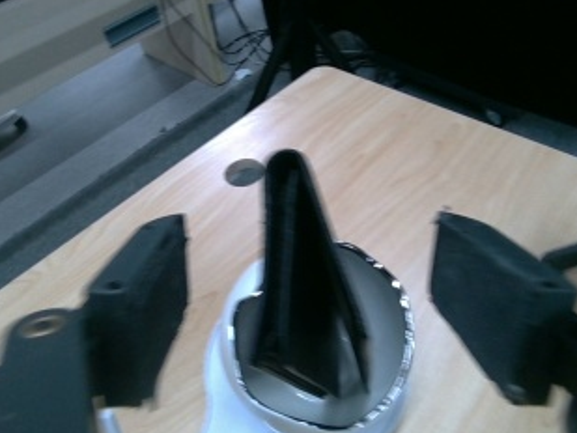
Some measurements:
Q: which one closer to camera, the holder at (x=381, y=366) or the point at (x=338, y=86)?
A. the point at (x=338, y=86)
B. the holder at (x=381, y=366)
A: B.
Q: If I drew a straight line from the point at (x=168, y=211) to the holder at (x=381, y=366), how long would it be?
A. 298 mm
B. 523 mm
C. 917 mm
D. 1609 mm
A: A.
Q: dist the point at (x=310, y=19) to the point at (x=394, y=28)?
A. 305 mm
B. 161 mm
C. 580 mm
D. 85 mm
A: A.
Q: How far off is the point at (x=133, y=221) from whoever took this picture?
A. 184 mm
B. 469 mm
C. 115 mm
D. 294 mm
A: B.
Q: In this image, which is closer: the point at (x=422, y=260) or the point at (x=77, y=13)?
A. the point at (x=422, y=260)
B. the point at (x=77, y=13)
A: A.
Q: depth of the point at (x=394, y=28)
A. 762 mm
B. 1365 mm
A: B.
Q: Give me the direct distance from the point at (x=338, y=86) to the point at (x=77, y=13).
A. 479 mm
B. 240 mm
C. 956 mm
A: C.
